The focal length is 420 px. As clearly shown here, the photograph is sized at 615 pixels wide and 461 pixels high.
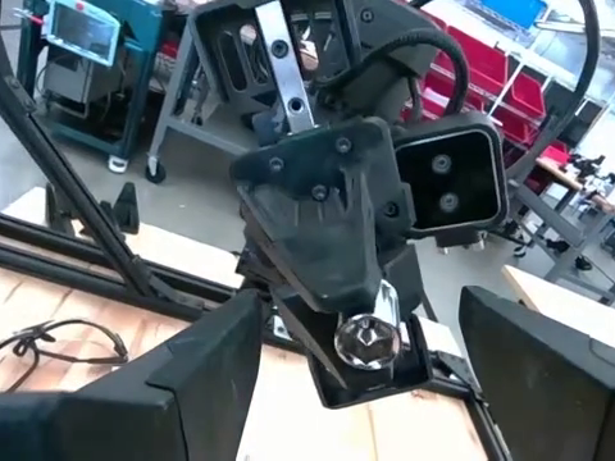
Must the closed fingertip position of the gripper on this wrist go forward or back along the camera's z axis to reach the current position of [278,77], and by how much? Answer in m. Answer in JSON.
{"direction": "forward", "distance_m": 0.039}

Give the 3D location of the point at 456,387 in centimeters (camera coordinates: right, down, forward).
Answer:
(23.3, 24.4, 63.3)

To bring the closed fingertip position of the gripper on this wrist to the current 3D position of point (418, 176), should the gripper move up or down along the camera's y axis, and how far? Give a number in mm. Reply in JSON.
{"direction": "up", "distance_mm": 43}

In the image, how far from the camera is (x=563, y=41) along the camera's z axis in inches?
155.06

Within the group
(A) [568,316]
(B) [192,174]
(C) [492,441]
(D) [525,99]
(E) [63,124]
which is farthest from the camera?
(D) [525,99]

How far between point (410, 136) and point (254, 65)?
70 mm

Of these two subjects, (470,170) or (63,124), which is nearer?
(470,170)

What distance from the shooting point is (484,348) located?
87 mm

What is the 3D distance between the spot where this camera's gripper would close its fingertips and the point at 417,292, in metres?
0.063

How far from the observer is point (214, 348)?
71 millimetres

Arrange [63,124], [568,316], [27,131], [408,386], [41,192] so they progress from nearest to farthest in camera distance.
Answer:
1. [408,386]
2. [27,131]
3. [41,192]
4. [568,316]
5. [63,124]

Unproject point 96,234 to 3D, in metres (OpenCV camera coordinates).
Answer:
(-0.238, 0.005, 0.474)

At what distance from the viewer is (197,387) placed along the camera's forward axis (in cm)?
6.3

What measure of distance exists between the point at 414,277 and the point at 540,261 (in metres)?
4.304

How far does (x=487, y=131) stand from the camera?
0.553ft

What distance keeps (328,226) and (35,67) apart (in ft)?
8.498

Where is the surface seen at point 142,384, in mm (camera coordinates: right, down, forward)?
(-23, 22, 59)

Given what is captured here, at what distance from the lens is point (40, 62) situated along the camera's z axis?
217.8cm

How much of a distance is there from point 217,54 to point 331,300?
10.8 centimetres

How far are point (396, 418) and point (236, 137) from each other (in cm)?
215.7

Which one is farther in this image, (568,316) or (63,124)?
(63,124)

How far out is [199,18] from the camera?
150mm

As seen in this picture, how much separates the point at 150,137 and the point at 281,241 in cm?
275.2

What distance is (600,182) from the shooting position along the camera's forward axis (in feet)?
9.341

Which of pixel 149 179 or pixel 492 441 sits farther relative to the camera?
pixel 149 179

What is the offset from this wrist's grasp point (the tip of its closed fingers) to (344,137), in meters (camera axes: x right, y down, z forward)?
(-0.001, -0.051, 0.031)

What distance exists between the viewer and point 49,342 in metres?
0.434
